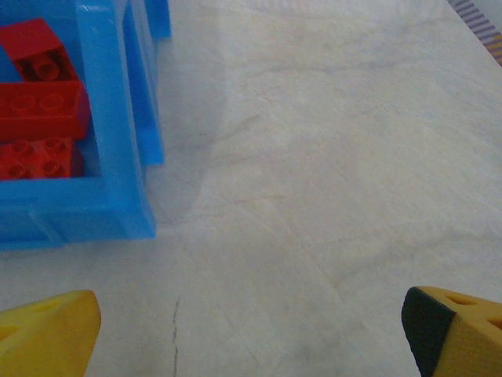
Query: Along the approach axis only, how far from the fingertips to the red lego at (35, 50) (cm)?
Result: 14.5 cm
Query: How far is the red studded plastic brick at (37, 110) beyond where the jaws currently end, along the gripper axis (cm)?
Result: 11.6 cm
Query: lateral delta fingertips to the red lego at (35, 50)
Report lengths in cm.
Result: 13.7 cm to the left
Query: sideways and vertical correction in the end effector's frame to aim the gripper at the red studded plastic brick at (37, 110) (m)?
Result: 0.128 m to the left and 0.034 m up
